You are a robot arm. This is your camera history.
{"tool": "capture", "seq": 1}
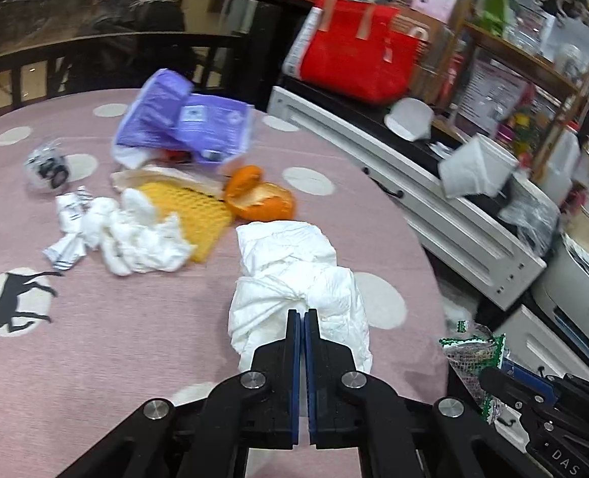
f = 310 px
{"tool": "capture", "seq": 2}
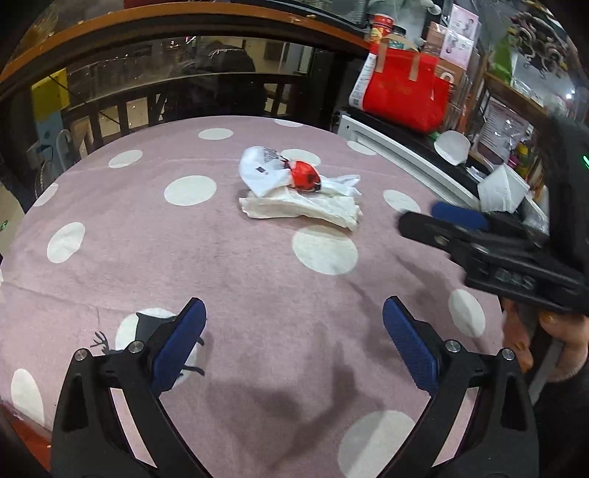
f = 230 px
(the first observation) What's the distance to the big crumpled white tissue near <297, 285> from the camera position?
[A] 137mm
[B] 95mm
A
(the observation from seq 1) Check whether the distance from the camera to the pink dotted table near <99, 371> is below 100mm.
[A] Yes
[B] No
B
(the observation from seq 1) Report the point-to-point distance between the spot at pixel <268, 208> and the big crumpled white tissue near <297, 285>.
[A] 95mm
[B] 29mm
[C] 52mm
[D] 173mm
D
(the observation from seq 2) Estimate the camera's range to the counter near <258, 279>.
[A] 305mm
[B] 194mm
B
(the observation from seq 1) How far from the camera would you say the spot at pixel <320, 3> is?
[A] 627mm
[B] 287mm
A
